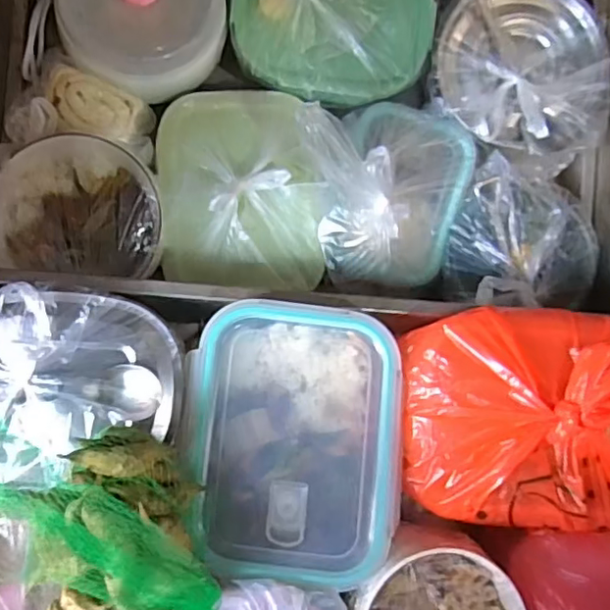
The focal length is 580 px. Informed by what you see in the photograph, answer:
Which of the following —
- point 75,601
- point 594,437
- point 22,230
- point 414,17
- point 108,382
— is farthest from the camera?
point 414,17

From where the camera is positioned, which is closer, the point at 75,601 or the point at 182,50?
the point at 75,601

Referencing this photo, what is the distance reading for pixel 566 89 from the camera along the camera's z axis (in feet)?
1.849

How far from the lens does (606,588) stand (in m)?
0.420

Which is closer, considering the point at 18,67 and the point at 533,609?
the point at 533,609

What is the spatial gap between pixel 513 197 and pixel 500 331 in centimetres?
16.4

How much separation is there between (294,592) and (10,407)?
229 mm

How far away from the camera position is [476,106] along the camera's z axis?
1.812 ft

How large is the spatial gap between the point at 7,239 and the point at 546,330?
449mm

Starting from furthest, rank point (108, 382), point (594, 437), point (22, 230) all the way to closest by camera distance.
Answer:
point (22, 230)
point (594, 437)
point (108, 382)

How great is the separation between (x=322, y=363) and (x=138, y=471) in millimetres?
165

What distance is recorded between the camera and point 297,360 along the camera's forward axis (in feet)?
1.475

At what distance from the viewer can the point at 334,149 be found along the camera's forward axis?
0.462m

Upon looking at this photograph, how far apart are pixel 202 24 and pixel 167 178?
14.1 cm

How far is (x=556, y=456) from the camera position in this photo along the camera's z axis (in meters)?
0.448

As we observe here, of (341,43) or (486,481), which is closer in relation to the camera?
(486,481)

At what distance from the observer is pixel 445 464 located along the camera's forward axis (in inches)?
16.81

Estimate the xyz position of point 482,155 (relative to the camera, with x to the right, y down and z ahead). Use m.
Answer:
(0.166, -0.142, 0.573)

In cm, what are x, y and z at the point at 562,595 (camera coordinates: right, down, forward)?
(17.4, 19.9, 41.9)

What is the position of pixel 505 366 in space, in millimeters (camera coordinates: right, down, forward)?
(141, 43, 430)

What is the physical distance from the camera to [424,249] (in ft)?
1.863

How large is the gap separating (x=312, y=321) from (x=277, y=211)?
131mm

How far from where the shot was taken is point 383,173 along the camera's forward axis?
506 millimetres
